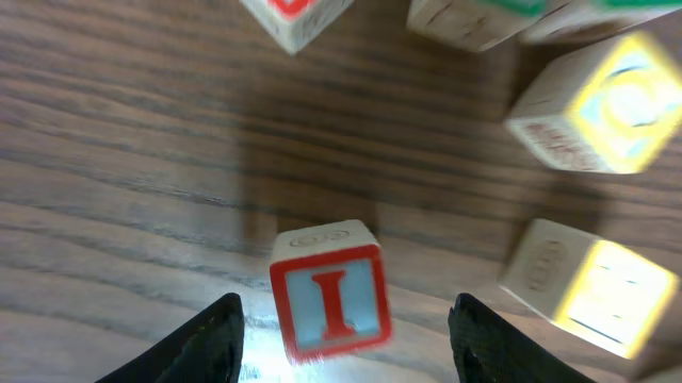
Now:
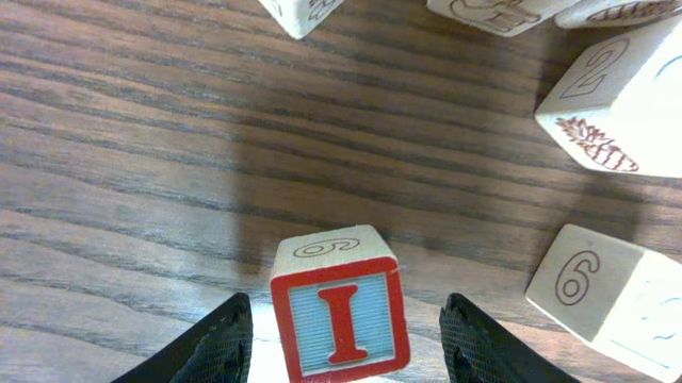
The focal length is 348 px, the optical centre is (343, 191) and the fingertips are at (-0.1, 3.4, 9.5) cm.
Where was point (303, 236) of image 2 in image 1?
[298, 230]
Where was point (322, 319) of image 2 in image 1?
[315, 300]
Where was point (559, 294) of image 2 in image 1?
[530, 281]
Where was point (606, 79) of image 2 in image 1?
[564, 88]
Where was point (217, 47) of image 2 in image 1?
[221, 62]
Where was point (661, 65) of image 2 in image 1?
[608, 75]
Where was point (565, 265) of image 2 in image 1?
[535, 255]
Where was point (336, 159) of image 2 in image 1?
[328, 161]
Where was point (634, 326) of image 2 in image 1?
[594, 306]
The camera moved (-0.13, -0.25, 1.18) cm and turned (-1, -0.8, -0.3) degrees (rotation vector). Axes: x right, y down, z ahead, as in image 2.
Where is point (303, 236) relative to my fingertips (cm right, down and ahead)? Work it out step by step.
Same point in image 1: (298, 230)
Lens distortion: small
Without the rotation = (298, 230) rotated by (1, 0.8, 0.3) degrees = (303, 224)
Shift in y = 224 − 236 = -12 px
Pixels from centre = 224 − 191 = 33 px
Depth = (focal length × move down − pixels from centre × move ahead) / shift = (348 × (-0.25) − 33 × 1.18) / (-12) = (-87 − 38.94) / (-12) = -125.94 / (-12) = 10.5 cm
Right of the camera = (x − centre x) × depth / focal length = (303 − 343) × 10.5 / 348 = -1.2 cm
Down from the camera = (y − centre y) × depth / focal length = (236 − 191) × 10.5 / 348 = 1.4 cm
Offset = (right, down, depth) − fingertips = (-1.2, 1.4, 10.5) − (-0.1, 3.4, 9.5) = (-1.1, -2.0, 1.0) cm
Between the fingers? no
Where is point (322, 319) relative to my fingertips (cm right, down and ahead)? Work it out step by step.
Same point in image 1: (315, 300)
Lens distortion: small
Without the rotation = (315, 300) rotated by (1, 0.8, 0.3) degrees = (319, 293)
Shift in y = 293 − 319 = -26 px
Pixels from centre = 293 − 191 = 102 px
Depth = (focal length × move down − pixels from centre × move ahead) / shift = (348 × (-0.25) − 102 × 1.18) / (-26) = (-87 − 120.36) / (-26) = -207.36 / (-26) = 8.0 cm
Right of the camera = (x − centre x) × depth / focal length = (322 − 343) × 8.0 / 348 = -0.5 cm
Down from the camera = (y − centre y) × depth / focal length = (319 − 191) × 8.0 / 348 = 2.9 cm
Offset = (right, down, depth) − fingertips = (-0.5, 2.9, 8.0) − (-0.1, 3.4, 9.5) = (-0.4, -0.5, -1.5) cm
Between the fingers? maybe
